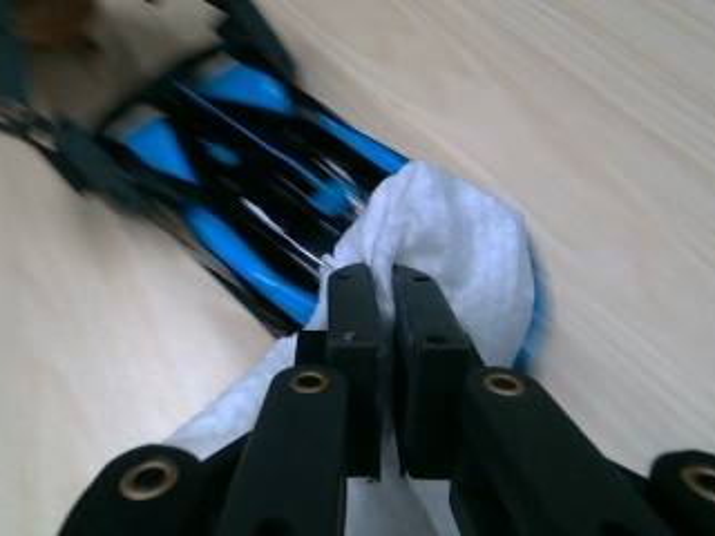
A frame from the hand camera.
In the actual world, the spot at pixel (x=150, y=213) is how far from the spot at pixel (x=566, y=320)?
5.1 inches.

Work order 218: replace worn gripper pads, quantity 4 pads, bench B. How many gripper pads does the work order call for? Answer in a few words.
4 pads

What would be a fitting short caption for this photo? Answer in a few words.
Gripper holding cloth over blue-and-black object

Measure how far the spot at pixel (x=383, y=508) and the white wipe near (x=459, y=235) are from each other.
2.1 inches.

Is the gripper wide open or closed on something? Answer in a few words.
Closed on something

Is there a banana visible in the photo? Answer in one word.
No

